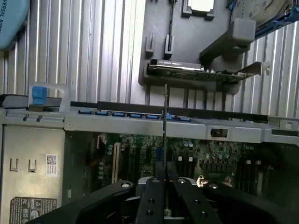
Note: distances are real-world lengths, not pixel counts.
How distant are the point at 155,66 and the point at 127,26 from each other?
0.420 feet

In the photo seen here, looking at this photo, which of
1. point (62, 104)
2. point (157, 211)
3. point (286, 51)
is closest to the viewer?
point (157, 211)

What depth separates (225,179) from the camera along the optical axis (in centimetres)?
37.1

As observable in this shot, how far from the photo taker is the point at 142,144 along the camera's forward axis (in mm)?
358

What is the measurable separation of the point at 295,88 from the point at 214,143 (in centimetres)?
21.6

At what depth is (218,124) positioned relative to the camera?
0.23 meters

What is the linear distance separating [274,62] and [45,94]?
433mm

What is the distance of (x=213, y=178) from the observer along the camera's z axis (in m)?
0.37

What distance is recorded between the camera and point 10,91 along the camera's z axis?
1.154 feet

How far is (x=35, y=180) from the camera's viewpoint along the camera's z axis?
20.4cm

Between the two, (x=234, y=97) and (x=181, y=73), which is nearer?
(x=181, y=73)

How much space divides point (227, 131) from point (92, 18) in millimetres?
324

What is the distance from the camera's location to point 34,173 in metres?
0.20

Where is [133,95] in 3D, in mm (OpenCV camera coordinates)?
(-31, -38, 368)

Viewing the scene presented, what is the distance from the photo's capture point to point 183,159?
1.181 feet

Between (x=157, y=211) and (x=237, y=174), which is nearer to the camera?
(x=157, y=211)

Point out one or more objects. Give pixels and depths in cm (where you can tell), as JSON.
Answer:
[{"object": "ram", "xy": [165, 124]}, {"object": "green motherboard", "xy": [206, 153], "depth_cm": 36.5}]

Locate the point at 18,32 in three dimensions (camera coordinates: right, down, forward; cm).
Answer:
(-25.3, -15.7, 35.0)
